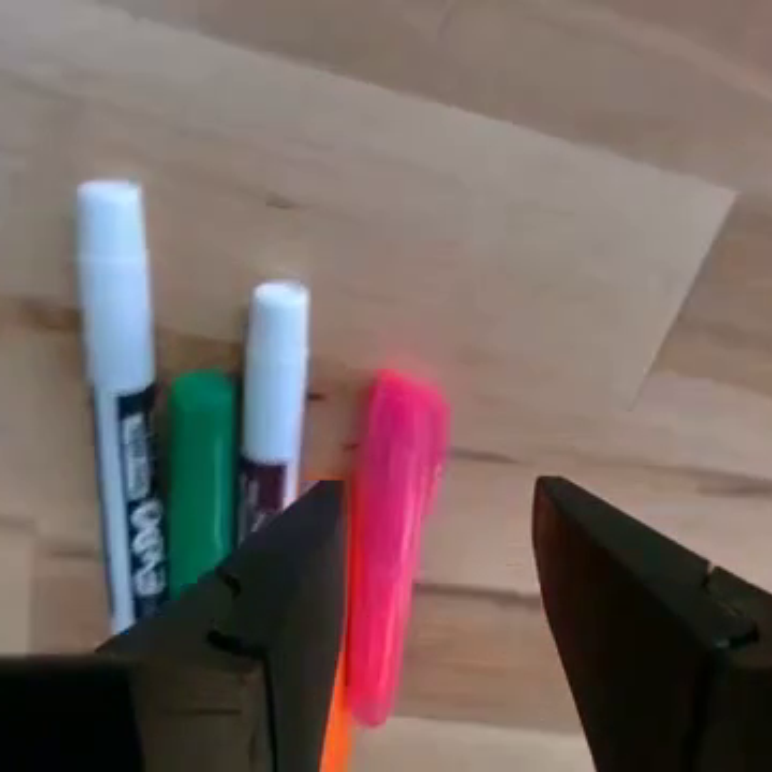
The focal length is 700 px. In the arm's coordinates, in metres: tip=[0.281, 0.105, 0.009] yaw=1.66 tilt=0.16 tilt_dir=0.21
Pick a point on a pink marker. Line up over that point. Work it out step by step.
Pink marker: at (395, 505)
Spot straight below the gripper: (438, 441)
Offset right in the picture: about -0.007 m
Offset up in the picture: about -0.011 m
Picture right, in the arm's axes = (cos(yaw), sin(yaw)) = (cos(1.66), sin(1.66)) = (-0.089, 0.996)
Picture up, in the arm's axes = (-sin(yaw), cos(yaw)) = (-0.996, -0.089)
Move = offset right * picture right + offset up * picture up = -0.007 * (-0.089, 0.996) + (-0.011) * (-0.996, -0.089) = (0.012, -0.006) m
Target = tip + move = (0.281, 0.105) + (0.012, -0.006) = (0.293, 0.099) m
Length of the move = sqrt(0.012^2 + (-0.006)^2) = 0.013 m
Lined up already (within 0.02 m)? 0.013 < 0.02, so yes
